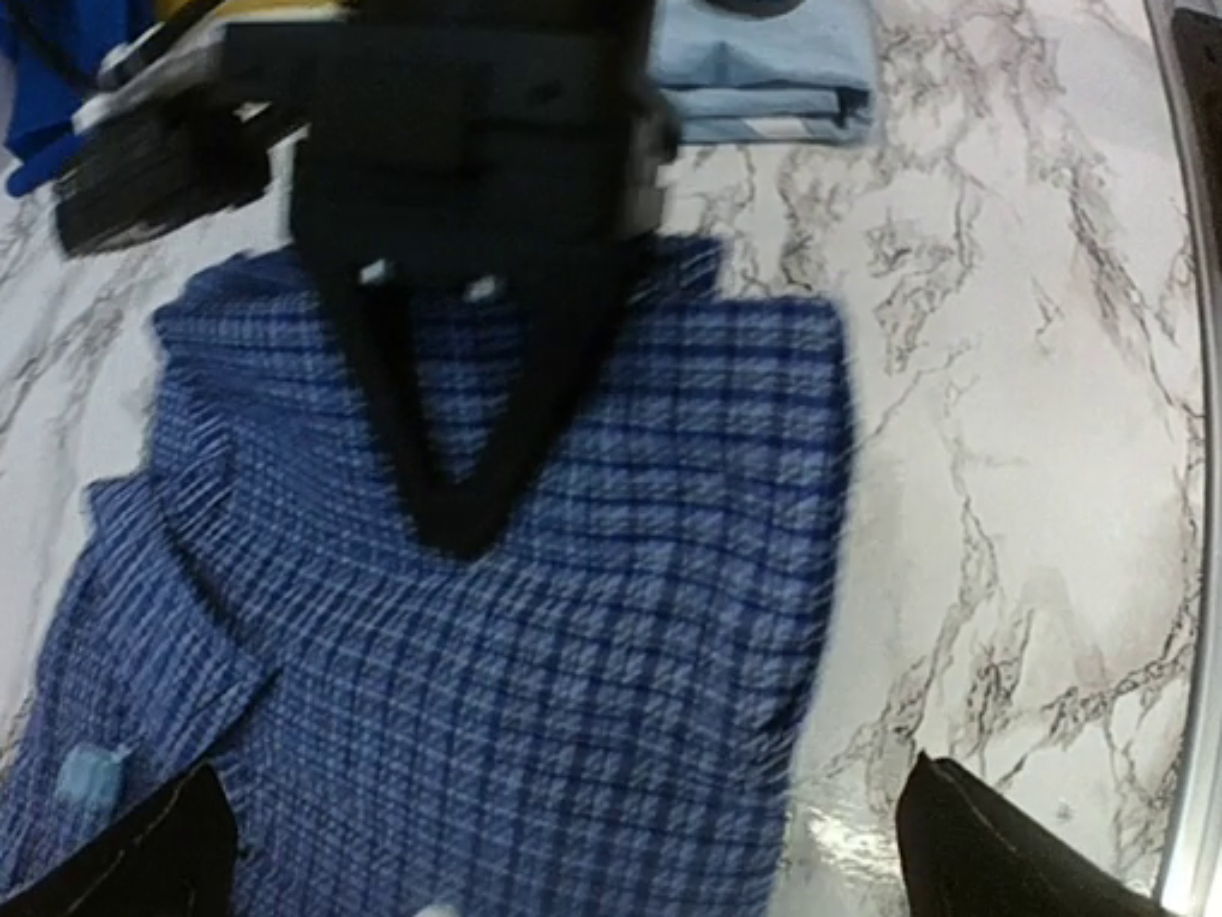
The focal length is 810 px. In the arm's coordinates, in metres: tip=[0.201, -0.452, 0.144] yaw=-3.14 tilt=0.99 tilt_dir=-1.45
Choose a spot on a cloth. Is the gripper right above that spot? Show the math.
Cloth: pixel (534, 740)
Going straight down, the gripper lands at: (629, 831)
Offset right in the image ≈ -0.019 m
Offset up in the image ≈ 0.020 m
Image right, in the arm's axes = (cos(yaw), sin(yaw)) = (cos(-3.14), sin(-3.14)) = (-1.000, -0.002)
Image up, in the arm's axes = (-sin(yaw), cos(yaw)) = (0.002, -1.000)
Move = offset right · image right + offset up · image up = -0.019 · (-1.000, -0.002) + 0.020 · (0.002, -1.000) = (0.019, -0.020) m
Target = tip + move = (0.201, -0.452) + (0.019, -0.020) = (0.220, -0.472) m
Distance to move = √(0.019² + (-0.020)²) = 0.028 m
Lined up (within 0.02 m)? 0.028 ≥ 0.02, so no
